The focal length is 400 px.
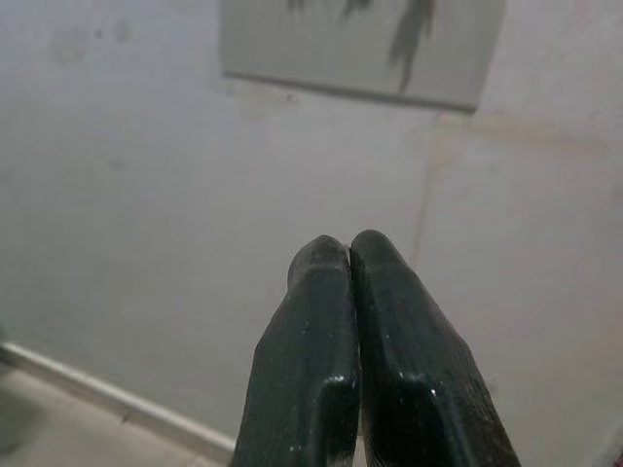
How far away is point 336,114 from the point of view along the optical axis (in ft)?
1.587

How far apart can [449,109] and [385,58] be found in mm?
89

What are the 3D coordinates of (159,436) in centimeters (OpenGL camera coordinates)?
(-35.2, -49.2, -92.2)

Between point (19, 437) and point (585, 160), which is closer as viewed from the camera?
point (585, 160)

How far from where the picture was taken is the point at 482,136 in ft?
1.427

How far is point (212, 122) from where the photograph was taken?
55.3 centimetres

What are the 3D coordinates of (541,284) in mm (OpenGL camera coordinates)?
(281, -71, -478)

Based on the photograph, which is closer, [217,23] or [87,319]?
[217,23]

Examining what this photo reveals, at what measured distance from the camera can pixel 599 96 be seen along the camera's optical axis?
15.17 inches

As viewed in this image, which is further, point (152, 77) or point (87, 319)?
point (87, 319)

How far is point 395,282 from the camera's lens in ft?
0.233

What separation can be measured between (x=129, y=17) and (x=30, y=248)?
570mm

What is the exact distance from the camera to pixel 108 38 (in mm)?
562

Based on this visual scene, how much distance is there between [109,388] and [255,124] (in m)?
0.781

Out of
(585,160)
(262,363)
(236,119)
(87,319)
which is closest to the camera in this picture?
(262,363)

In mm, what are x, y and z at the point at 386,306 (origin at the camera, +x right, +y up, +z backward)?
(13, -13, -66)

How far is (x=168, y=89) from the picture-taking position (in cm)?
55.8

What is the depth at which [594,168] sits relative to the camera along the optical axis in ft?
1.348

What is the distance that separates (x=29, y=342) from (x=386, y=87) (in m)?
1.056

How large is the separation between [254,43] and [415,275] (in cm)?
47.7

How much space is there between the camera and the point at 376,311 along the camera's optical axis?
66 mm

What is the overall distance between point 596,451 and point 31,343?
117.5cm

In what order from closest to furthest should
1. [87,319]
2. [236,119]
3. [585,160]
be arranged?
1. [585,160]
2. [236,119]
3. [87,319]
